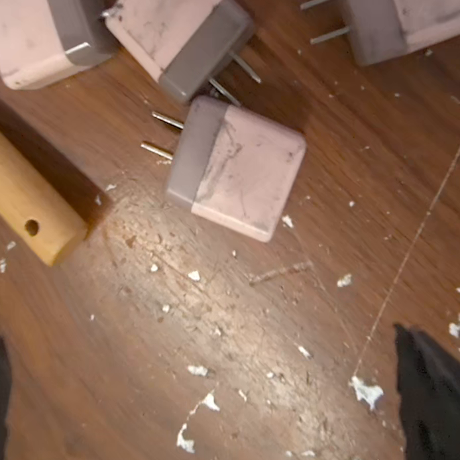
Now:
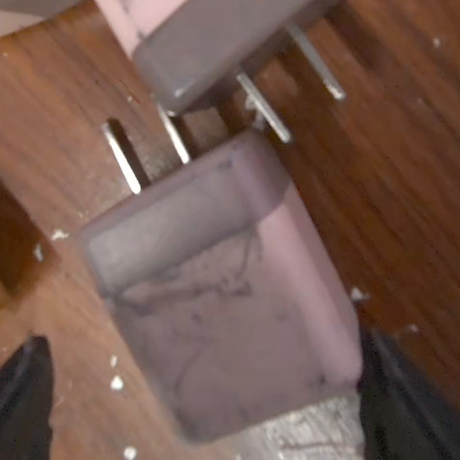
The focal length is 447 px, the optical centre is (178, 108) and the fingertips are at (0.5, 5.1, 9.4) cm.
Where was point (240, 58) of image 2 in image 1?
[210, 72]
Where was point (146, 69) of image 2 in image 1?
[166, 85]
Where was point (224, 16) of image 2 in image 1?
[197, 54]
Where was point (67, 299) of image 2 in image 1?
[120, 223]
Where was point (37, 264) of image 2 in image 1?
[98, 207]
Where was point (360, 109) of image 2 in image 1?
[269, 88]
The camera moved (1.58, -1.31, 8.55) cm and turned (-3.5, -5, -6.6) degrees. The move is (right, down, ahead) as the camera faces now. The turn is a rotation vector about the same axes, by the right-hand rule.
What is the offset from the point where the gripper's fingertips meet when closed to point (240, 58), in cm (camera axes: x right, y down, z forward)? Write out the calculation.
Match in image 1: (210, 72)
Lens distortion: small, but non-square pixels can throw off triangulation
Depth by eye ≈ 7.6 cm
Right of the camera = (x - centre x) × depth / focal length = (240 - 178) × 7.6 / 447 = 1.1 cm
Down from the camera = (y - centre y) × depth / focal length = (58 - 108) × 7.6 / 447 = -0.9 cm
Offset = (right, down, depth) - fingertips = (1.1, -0.9, 7.6) - (0.5, 5.1, 9.4) = (0.6, -6.0, -1.8) cm
Would closing now pinch that exact spot? no
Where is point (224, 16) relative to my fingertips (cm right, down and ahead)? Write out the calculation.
Match in image 1: (197, 54)
Lens distortion: small, but non-square pixels can throw off triangulation
Depth by eye ≈ 7.5 cm
Right of the camera = (x - centre x) × depth / focal length = (224 - 178) × 7.5 / 447 = 0.8 cm
Down from the camera = (y - centre y) × depth / focal length = (16 - 108) × 7.5 / 447 = -1.5 cm
Offset = (right, down, depth) - fingertips = (0.8, -1.5, 7.5) - (0.5, 5.1, 9.4) = (0.3, -6.6, -1.9) cm
Would closing now pinch that exact spot? no
